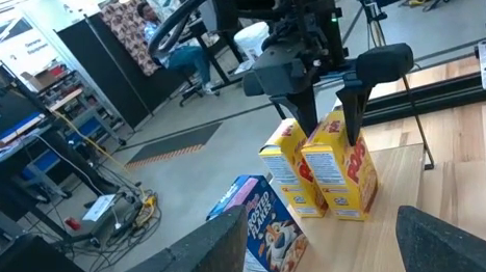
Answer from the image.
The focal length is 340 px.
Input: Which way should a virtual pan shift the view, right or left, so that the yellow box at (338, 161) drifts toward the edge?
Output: left
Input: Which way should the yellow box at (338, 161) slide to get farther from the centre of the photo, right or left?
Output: right
